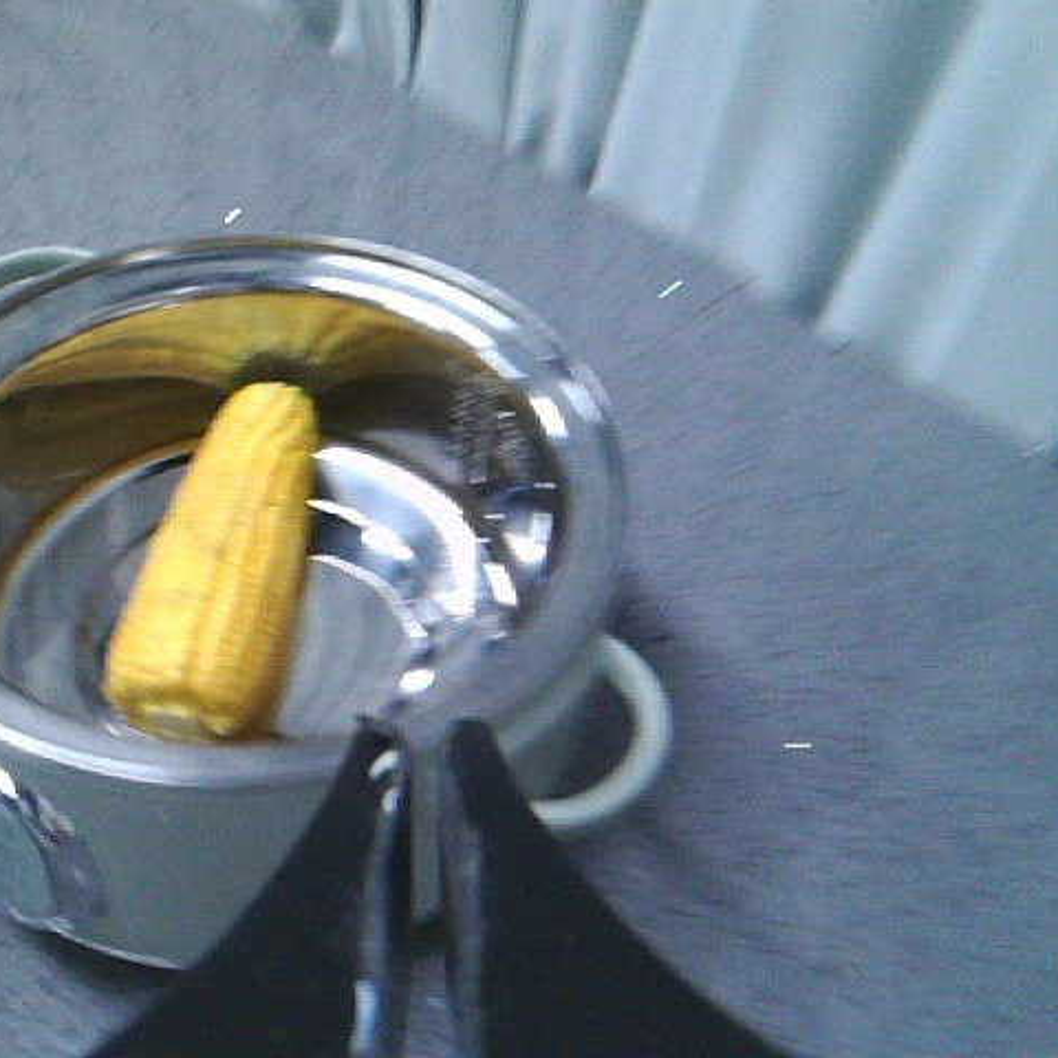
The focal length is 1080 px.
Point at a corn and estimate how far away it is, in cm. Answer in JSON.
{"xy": [206, 629], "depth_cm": 33.2}
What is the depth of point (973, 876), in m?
0.402
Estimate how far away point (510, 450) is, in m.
0.398
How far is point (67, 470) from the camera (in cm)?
40.9
